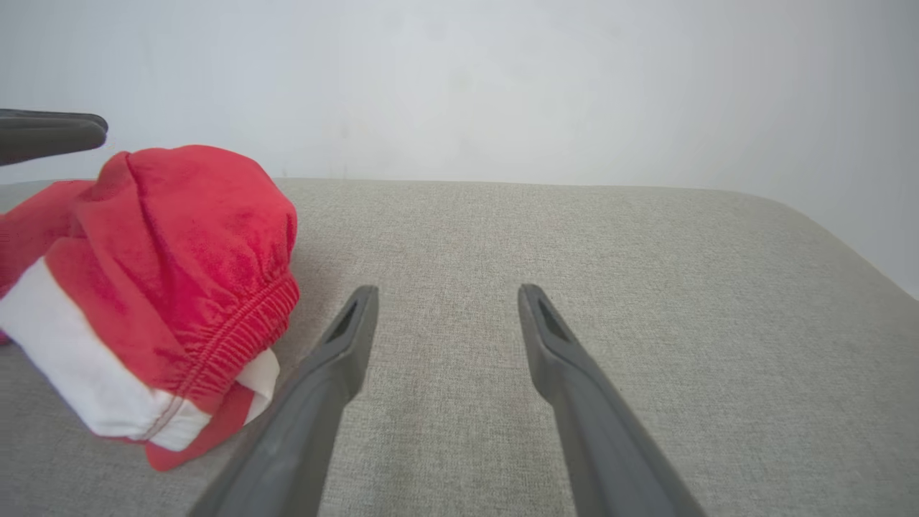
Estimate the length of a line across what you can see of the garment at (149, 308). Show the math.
True span ≈ 14.0 cm
Endpoints: (149, 148), (149, 463)
Span in pixels = 463 - 148 = 315 px
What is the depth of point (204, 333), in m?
0.132
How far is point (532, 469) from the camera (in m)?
0.145
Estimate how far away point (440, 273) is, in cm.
23.9
